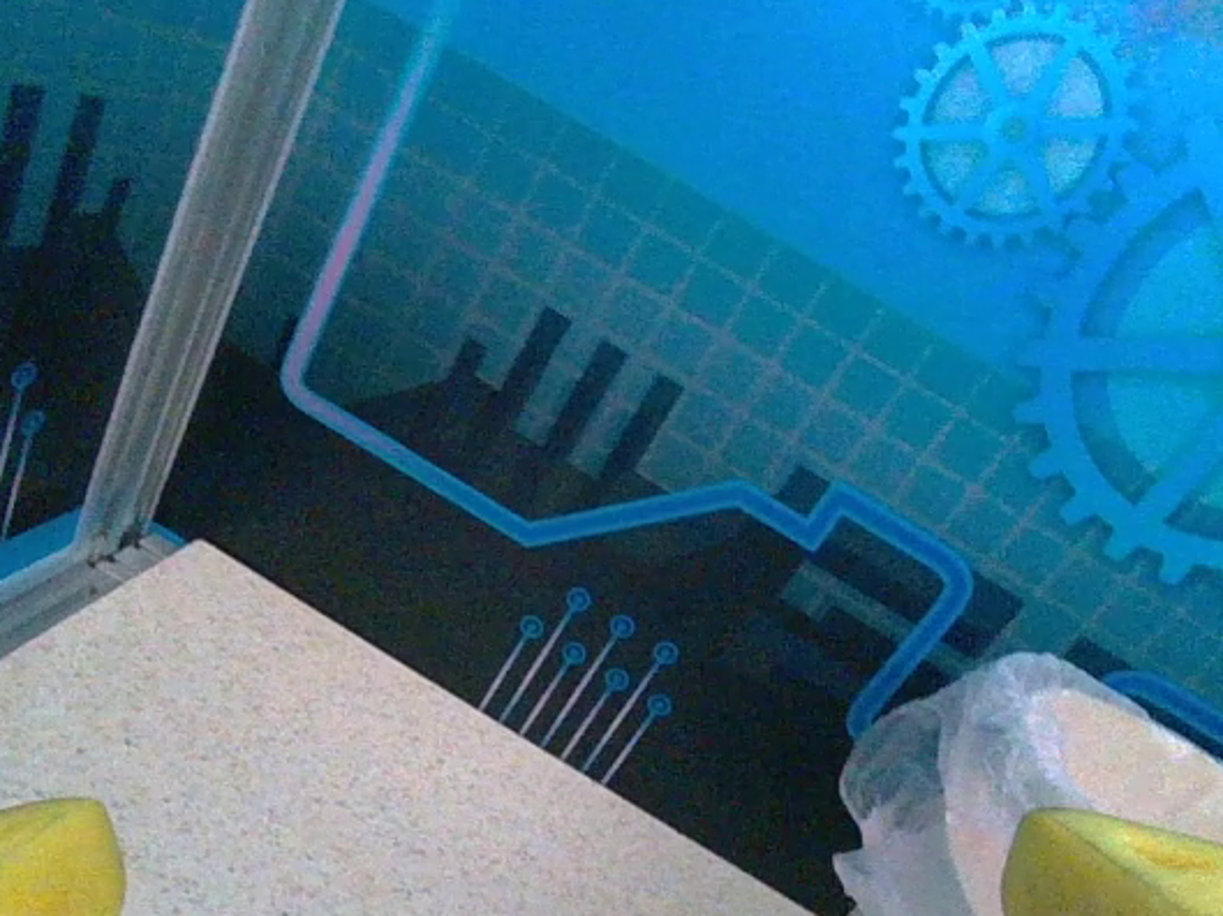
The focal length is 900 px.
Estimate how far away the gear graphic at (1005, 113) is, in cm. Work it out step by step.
Actual size ≈ 12.2 cm
Edge pixels: (939, 47), (1093, 201)
Size in the image = sqrt((1093 - 939)^2 + (201 - 47)^2) = 218 px
Distance = focal length * actual size / size in the image = 900 * 12.2 / 218 = 50.4 cm
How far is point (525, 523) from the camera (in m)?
0.643
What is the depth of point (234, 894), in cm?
46.8
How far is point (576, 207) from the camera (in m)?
0.567
